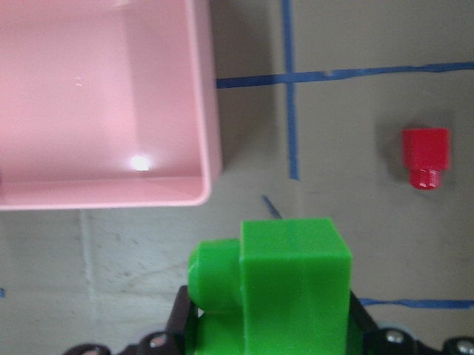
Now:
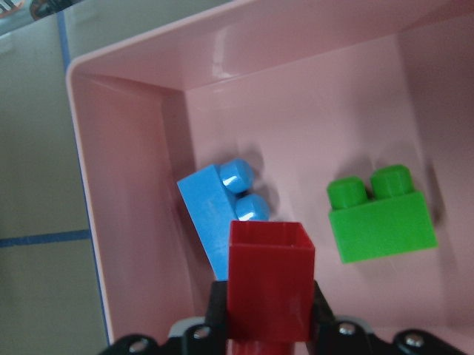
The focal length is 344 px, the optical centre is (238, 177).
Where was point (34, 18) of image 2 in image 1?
out of view
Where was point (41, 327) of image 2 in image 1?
out of view
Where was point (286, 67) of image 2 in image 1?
out of view
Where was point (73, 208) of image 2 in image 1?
out of view
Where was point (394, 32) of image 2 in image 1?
out of view
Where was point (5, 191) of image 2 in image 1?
out of view
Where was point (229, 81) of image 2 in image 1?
out of view
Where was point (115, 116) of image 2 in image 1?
out of view
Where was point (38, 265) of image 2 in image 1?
out of view
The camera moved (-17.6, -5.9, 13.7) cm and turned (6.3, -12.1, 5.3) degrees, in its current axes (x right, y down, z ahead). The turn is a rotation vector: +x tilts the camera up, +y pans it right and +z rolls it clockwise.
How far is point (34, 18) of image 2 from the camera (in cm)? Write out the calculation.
Same point in image 1: out of view, so can't triangulate
Depth ≈ 39.5 cm
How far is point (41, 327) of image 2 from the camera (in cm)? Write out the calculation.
Same point in image 1: out of view, so can't triangulate
Depth ≈ 40.7 cm
